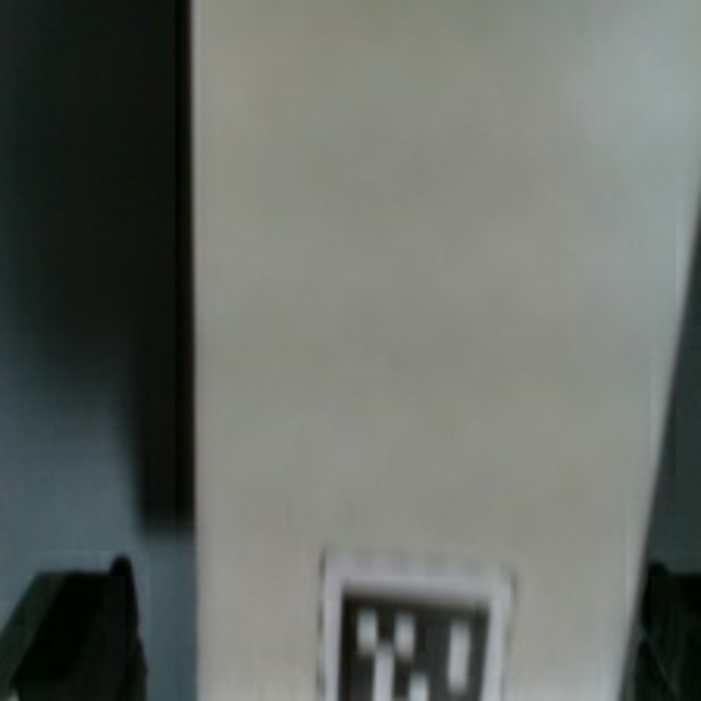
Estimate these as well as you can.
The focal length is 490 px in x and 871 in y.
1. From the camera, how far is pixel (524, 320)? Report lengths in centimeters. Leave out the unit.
6.1
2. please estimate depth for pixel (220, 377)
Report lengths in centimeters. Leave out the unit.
6.3
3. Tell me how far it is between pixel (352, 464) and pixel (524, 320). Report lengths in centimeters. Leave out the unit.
2.4
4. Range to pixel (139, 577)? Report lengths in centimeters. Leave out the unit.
10.3
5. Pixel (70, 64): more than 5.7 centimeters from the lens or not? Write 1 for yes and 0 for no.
1
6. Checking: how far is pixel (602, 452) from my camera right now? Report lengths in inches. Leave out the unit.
2.5
